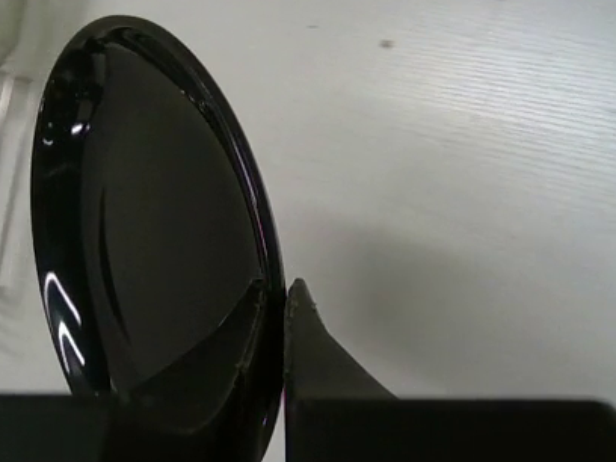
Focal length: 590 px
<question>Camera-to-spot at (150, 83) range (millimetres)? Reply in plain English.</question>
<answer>Approximately 182 mm.</answer>
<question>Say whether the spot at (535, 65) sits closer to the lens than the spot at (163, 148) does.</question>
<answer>No</answer>
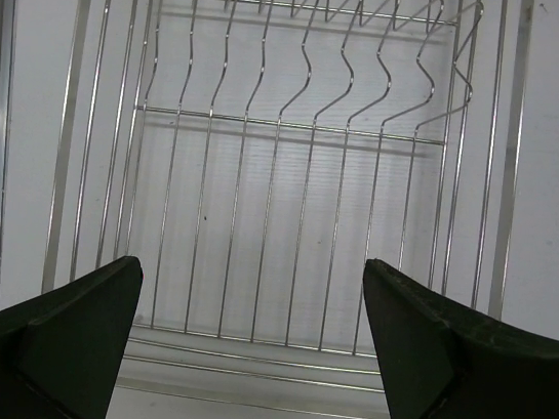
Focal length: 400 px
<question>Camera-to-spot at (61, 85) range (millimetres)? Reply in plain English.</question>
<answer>Approximately 384 mm.</answer>
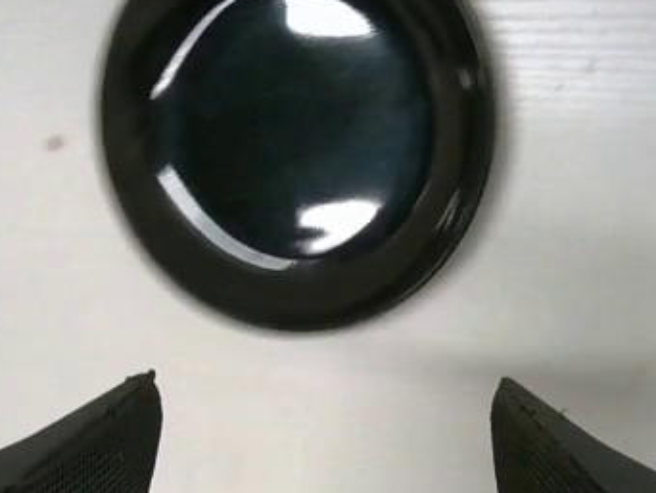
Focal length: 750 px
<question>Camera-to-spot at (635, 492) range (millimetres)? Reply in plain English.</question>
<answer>Approximately 86 mm.</answer>
